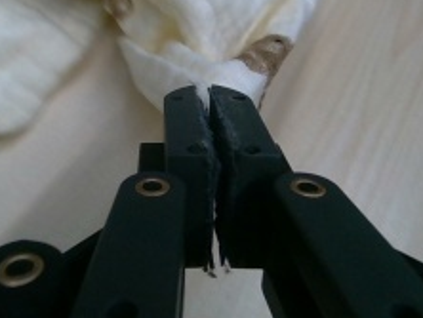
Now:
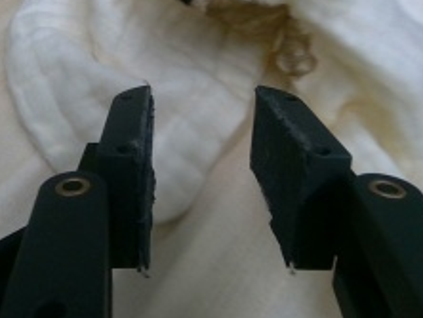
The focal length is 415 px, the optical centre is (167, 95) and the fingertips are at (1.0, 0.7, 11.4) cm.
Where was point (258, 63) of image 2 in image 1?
[96, 16]
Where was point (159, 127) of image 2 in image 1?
[5, 63]
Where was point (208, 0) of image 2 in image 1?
out of view
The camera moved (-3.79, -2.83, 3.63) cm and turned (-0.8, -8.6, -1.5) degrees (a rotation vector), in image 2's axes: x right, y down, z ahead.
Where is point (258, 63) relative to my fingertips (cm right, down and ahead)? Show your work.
In image 1: (96, 16)
Lens distortion: small
With the camera's turn undone = (96, 16) rotated by (0.8, 8.6, 1.5) degrees = (161, 10)
Disparity in x = 161 - 258 = -97 px
Pixels from centre = 161 - 167 = -6 px
Depth = (focal length * move right - pixels from centre * move ahead) / disparity = (415 * (-3.79) - (-6) * 3.63) / (-97) = (-1572.85 - (-21.78)) / (-97) = -1551.07 / (-97) = 16.0 cm
Right of the camera = (x - centre x) * depth / focal length = (258 - 167) * 16.0 / 415 = 3.5 cm
Down from the camera = (y - centre y) * depth / focal length = (63 - 95) * 16.0 / 415 = -1.2 cm
Offset = (right, down, depth) - fingertips = (3.5, -1.2, 16.0) - (1.0, 0.7, 11.4) = (2.5, -1.9, 4.6) cm
Would the fingertips close on that exact spot? no
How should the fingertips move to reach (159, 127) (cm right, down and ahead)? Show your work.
In image 1: (5, 63)
Lens distortion: small
With the camera's turn undone = (5, 63) rotated by (0.8, 8.6, 1.5) degrees = (74, 55)
Disparity in x = 74 - 159 = -85 px
Pixels from centre = 74 - 167 = -93 px
Depth = (focal length * move right - pixels from centre * move ahead) / disparity = (415 * (-3.79) - (-93) * 3.63) / (-85) = (-1572.85 - (-337.59)) / (-85) = -1235.26 / (-85) = 14.5 cm
Right of the camera = (x - centre x) * depth / focal length = (159 - 167) * 14.5 / 415 = -0.3 cm
Down from the camera = (y - centre y) * depth / focal length = (127 - 95) * 14.5 / 415 = 1.1 cm
Offset = (right, down, depth) - fingertips = (-0.3, 1.1, 14.5) - (1.0, 0.7, 11.4) = (-1.3, 0.4, 3.1) cm
Would the fingertips close on that exact spot? no
